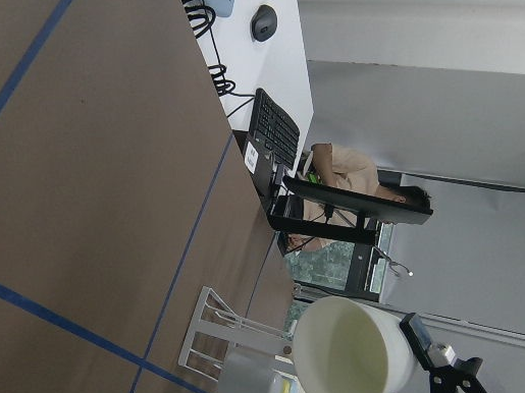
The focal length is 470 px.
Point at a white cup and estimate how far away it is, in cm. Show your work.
Position in the image: (332, 331)
Edges: (296, 375), (401, 332)
Apparent size = √((401 - 296)² + (375 - 332)²) = 113 px
Real size ≈ 9.7 cm
Distance from the camera = focal length × real size / apparent size = 470 × 9.7 / 113 = 40.3 cm
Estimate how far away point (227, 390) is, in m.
0.732
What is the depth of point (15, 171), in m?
0.393
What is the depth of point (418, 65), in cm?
221.2
